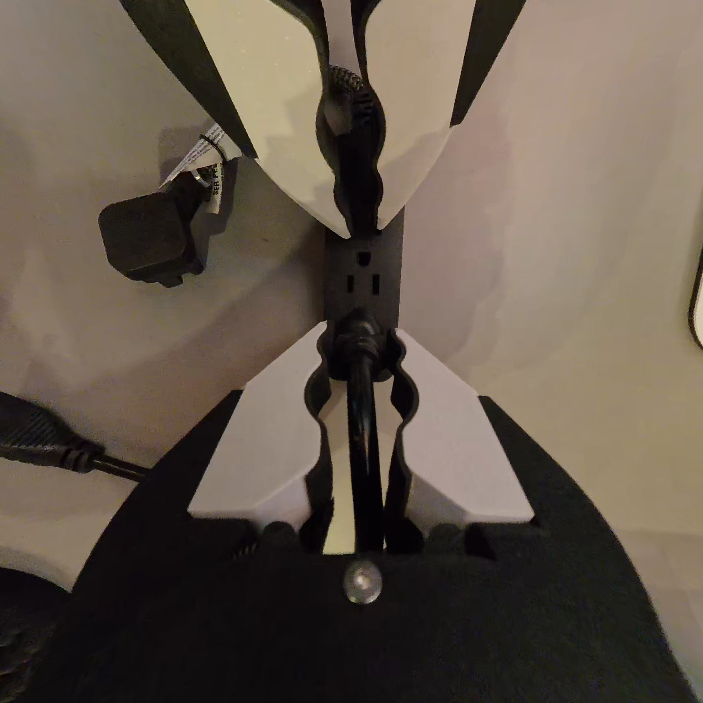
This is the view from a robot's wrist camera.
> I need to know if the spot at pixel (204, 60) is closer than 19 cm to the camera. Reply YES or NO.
YES
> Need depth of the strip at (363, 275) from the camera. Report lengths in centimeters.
I'd estimate 15.5 cm.
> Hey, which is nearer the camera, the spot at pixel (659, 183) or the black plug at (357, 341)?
The black plug at (357, 341) is the nearer one.
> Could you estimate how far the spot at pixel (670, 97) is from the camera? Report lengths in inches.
The spot at pixel (670, 97) sits about 6.5 in away.
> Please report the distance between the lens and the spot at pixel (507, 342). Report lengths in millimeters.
186 mm, roughly.
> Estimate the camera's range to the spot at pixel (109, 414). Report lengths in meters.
Roughly 0.202 m.
